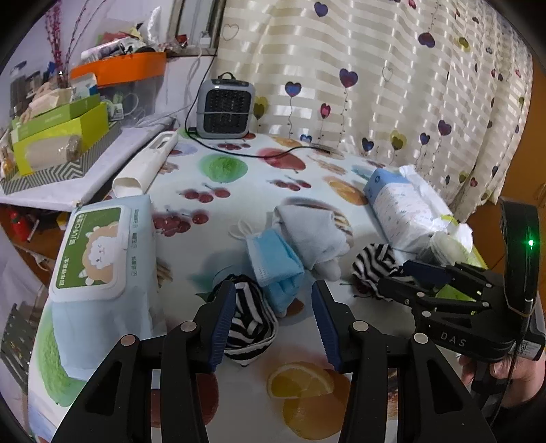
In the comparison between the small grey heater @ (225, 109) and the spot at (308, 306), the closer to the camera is the spot at (308, 306).
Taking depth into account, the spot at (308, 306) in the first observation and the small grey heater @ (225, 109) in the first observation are 39.3 cm apart.
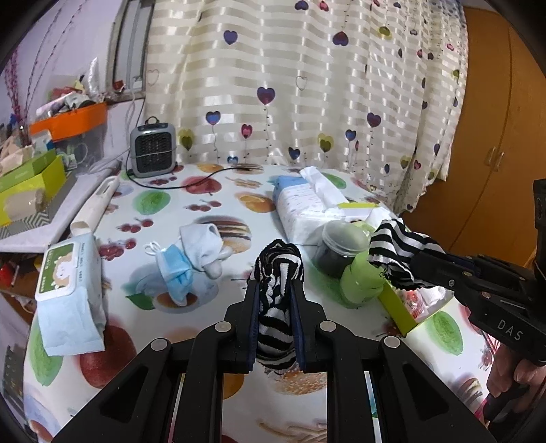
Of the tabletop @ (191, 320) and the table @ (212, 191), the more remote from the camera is the table.
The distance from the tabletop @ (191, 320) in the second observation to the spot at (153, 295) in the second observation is 6.2 cm.
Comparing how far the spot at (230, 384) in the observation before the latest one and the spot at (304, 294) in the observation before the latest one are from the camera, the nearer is the spot at (230, 384) in the observation before the latest one.
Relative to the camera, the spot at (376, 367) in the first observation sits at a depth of 5.3 cm.
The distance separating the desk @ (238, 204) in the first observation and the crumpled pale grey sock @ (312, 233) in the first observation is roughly 11.8 cm.
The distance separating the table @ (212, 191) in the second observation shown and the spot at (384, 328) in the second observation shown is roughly 41.6 cm.
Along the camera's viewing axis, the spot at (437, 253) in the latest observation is 12.0 cm out.
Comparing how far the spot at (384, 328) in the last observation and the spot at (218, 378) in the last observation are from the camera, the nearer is the spot at (218, 378) in the last observation.
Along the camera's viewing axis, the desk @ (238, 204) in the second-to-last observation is 27.2 cm out.
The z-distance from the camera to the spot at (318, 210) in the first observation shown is 20.9 cm.
